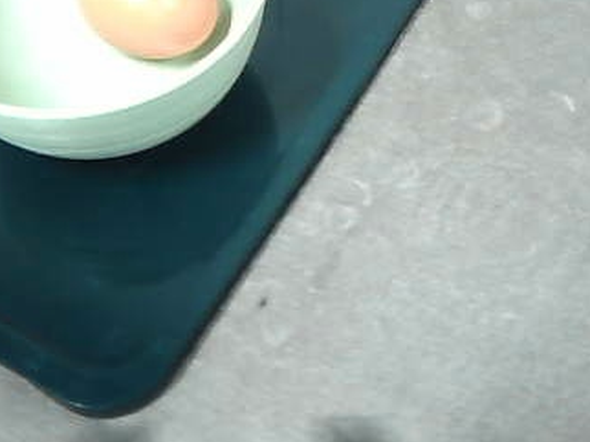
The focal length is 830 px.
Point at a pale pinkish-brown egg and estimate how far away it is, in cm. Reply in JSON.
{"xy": [149, 2], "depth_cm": 32.2}
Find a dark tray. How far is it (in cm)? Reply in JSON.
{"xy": [83, 274], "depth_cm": 30.0}
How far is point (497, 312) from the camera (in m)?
0.284
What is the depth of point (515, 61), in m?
0.338
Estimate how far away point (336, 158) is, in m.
0.321
